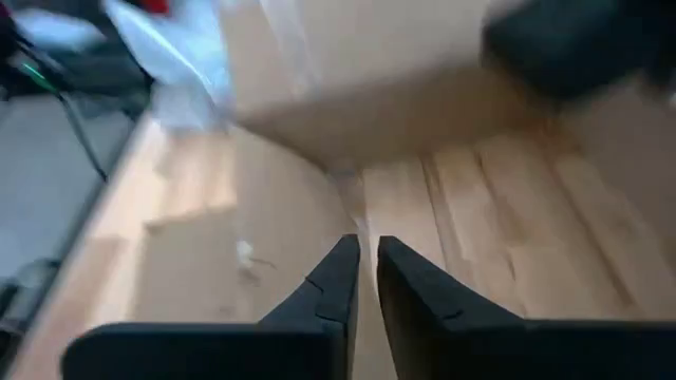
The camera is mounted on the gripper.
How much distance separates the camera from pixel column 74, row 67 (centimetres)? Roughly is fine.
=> about 59 centimetres
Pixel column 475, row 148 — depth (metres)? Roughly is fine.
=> about 0.41 metres
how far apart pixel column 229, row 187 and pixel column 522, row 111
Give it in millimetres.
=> about 352 millimetres
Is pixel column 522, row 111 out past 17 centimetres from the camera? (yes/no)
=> yes
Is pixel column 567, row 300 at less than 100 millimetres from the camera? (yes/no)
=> no
